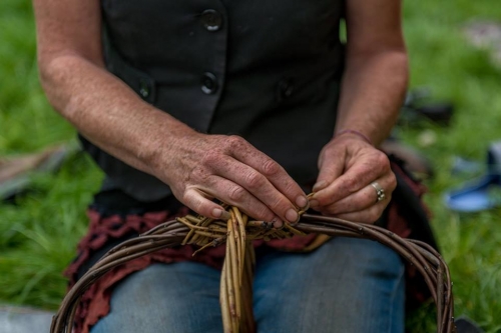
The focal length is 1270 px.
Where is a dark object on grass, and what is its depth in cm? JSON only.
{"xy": [425, 108], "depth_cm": 283.5}
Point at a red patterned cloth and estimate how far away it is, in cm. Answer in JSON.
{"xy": [185, 252], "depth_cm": 162.1}
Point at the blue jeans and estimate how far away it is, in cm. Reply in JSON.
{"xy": [278, 294], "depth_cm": 156.7}
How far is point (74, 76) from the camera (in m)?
1.61
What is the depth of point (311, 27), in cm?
163.2
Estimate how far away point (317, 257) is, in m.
1.61
